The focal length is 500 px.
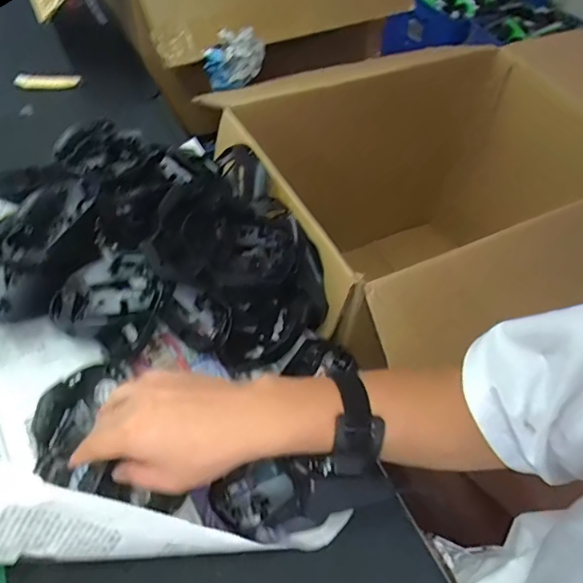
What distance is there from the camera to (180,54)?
2.639 feet

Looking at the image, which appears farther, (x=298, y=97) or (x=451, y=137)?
(x=298, y=97)

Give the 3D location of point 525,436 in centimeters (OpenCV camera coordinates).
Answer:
(15.8, 9.8, 34.1)

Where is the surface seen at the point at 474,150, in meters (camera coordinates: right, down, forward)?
(0.390, -0.299, 1.076)

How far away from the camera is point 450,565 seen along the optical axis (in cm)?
53.3

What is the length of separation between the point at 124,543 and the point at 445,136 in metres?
1.019

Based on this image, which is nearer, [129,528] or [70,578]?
[129,528]

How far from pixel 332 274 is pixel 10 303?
1.021 feet

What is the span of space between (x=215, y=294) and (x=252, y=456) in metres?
0.170

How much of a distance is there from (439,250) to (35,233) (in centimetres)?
99.8

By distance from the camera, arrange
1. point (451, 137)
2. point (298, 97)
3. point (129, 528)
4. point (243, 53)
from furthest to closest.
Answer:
point (298, 97) > point (451, 137) > point (243, 53) > point (129, 528)

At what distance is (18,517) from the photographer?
325 mm

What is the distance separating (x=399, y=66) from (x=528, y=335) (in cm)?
87.4

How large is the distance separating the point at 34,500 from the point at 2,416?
159mm

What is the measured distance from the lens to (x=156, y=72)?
3.054 feet

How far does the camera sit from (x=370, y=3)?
3.192ft

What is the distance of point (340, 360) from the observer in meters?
0.507

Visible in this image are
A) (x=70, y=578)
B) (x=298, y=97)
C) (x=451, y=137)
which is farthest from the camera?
(x=298, y=97)

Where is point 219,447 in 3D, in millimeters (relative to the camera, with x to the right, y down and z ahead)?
(-49, 106, 344)

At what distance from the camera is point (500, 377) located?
0.377m

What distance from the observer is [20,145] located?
2.324 feet

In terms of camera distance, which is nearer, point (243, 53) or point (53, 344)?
point (53, 344)

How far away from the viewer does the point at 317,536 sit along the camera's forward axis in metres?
0.408
